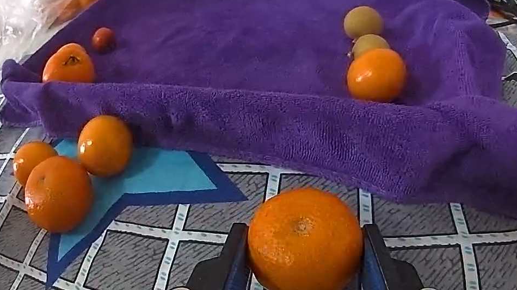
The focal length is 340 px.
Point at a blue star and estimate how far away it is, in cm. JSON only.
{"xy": [157, 176], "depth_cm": 16.5}
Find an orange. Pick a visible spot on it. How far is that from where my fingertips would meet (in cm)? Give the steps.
Where the fingertips would meet: at (307, 240), depth ≈ 12.9 cm
Orange: at (305, 242), depth ≈ 10.1 cm
Ahead = object depth - fingertip depth = 10.1 - 12.9 = -2.8 cm
Right of the fingertips ≈ -0.1 cm
Down from the fingertips ≈ -0.7 cm
Distance = √(ahead² + right² + down²) = √((-2.8)² + (-0.1)² + (-0.7)²) = 2.9 cm
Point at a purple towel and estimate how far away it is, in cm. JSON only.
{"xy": [230, 61], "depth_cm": 22.4}
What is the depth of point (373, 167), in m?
0.14
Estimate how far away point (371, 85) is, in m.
0.17
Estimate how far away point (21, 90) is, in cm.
17.3
